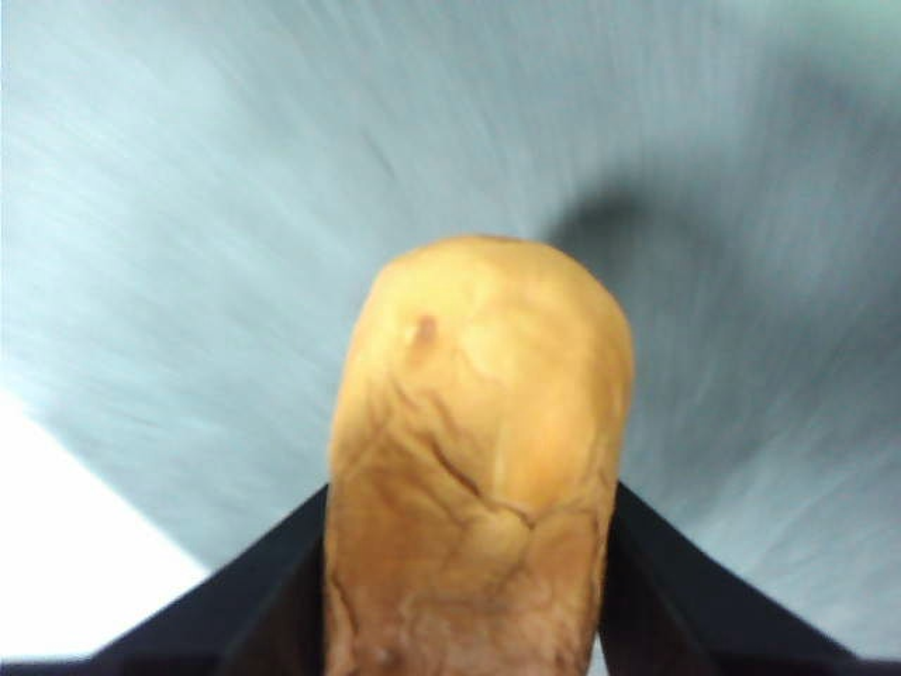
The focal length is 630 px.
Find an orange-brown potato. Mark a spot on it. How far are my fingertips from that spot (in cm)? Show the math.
Where the fingertips would meet: pixel (466, 488), depth ≈ 12.3 cm
Orange-brown potato: pixel (483, 407), depth ≈ 8.3 cm
Forward = object depth - fingertip depth = 8.3 - 12.3 = -4.0 cm
Right of the fingertips ≈ 0.2 cm
Down from the fingertips ≈ -2.0 cm
Straight-line distance = √(forward² + right² + down²) = √((-4.0)² + 0.2² + (-2.0)²) = 4.5 cm
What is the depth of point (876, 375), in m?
0.158
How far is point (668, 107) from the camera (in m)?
0.160
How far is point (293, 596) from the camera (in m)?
0.085
